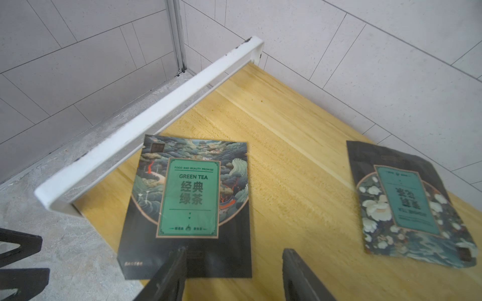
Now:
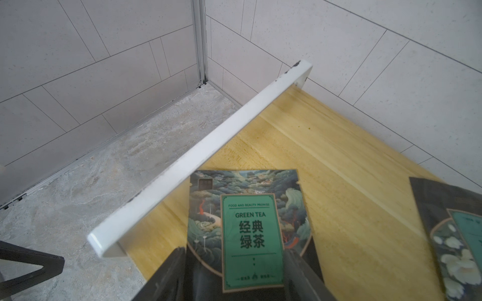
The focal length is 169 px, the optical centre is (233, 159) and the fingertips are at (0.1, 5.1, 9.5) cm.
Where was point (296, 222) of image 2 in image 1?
[236, 187]
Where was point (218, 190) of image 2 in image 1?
[167, 153]
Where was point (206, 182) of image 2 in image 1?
[158, 146]
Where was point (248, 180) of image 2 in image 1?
[198, 148]
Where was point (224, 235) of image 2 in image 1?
[165, 191]
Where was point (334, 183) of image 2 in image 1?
[280, 147]
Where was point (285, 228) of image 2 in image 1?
[224, 191]
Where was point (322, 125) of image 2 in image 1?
[274, 98]
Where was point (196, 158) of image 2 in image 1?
[144, 123]
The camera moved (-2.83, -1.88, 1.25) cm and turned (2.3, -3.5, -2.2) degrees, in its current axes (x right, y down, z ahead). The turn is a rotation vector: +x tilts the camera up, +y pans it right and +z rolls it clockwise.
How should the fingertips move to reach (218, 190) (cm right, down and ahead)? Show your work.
Same point in image 1: (167, 153)
Lens distortion: small
Without the rotation = (167, 153) rotated by (-2.3, 3.5, 2.2) degrees = (179, 158)
Disparity in x = 179 - 218 = -39 px
Pixels from centre = 179 - 233 = -54 px
Depth = (focal length × move right - pixels from centre × move ahead) / disparity = (169 × (-2.83) - (-54) × 1.25) / (-39) = (-478.27 - (-67.5)) / (-39) = -410.77 / (-39) = 10.5 cm
Right of the camera = (x - centre x) × depth / focal length = (218 - 233) × 10.5 / 169 = -0.9 cm
Down from the camera = (y - centre y) × depth / focal length = (190 - 159) × 10.5 / 169 = 1.9 cm
From the fingertips = (right, down, depth) - fingertips = (-0.9, 1.9, 10.5) - (0.1, 5.1, 9.5) = (-1.0, -3.2, 1.0) cm
Is that point where the fingertips would close? no
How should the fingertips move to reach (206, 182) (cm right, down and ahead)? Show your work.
Same point in image 1: (158, 146)
Lens distortion: small
Without the rotation = (158, 146) rotated by (-2.3, 3.5, 2.2) degrees = (171, 150)
Disparity in x = 171 - 206 = -35 px
Pixels from centre = 171 - 233 = -62 px
Depth = (focal length × move right - pixels from centre × move ahead) / disparity = (169 × (-2.83) - (-62) × 1.25) / (-35) = (-478.27 - (-77.5)) / (-35) = -400.77 / (-35) = 11.5 cm
Right of the camera = (x - centre x) × depth / focal length = (206 - 233) × 11.5 / 169 = -1.8 cm
Down from the camera = (y - centre y) × depth / focal length = (182 - 159) × 11.5 / 169 = 1.6 cm
From the fingertips = (right, down, depth) - fingertips = (-1.8, 1.6, 11.5) - (0.1, 5.1, 9.5) = (-1.9, -3.5, 2.0) cm
Is that point where the fingertips would close? no
